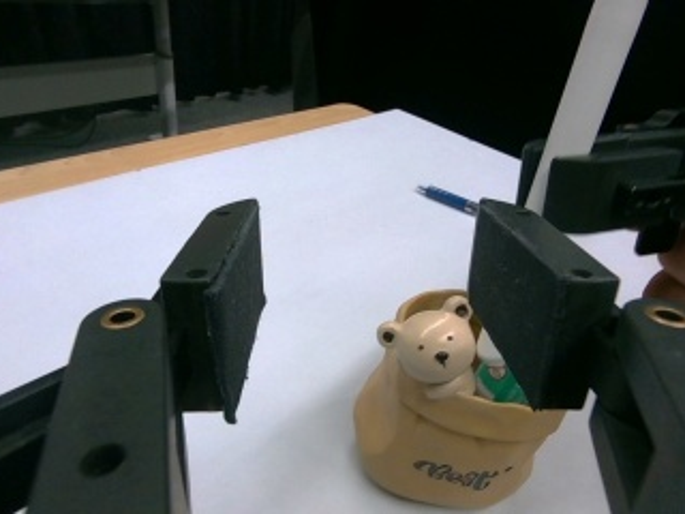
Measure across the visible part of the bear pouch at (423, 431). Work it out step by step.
Physical span ≈ 8.2 cm
Opposite edges: (356, 406), (530, 472)
Apparent span = √((530 - 356)² + (472 - 406)²) = 186 px
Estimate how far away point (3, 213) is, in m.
0.360
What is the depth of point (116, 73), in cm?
167.8
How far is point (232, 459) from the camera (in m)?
0.222
